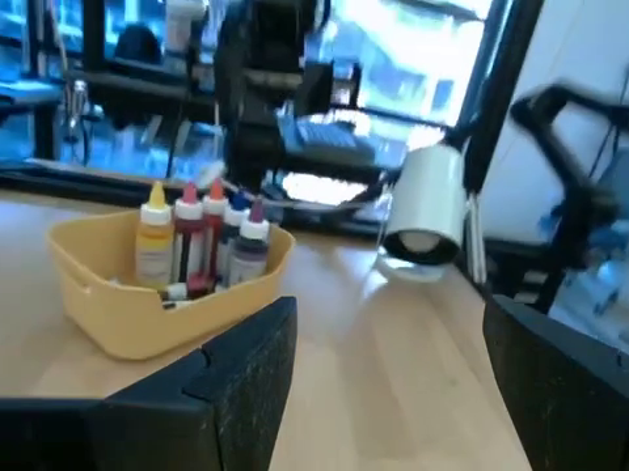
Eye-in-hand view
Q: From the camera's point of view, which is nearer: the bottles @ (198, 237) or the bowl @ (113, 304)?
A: bowl
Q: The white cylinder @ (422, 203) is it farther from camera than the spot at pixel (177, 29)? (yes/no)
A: no
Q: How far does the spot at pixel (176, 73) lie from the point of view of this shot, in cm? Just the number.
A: 100.9
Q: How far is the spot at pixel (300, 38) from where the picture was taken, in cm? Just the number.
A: 44.2
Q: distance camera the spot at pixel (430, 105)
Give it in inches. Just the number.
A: 128.2
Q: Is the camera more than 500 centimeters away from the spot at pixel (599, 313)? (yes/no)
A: no
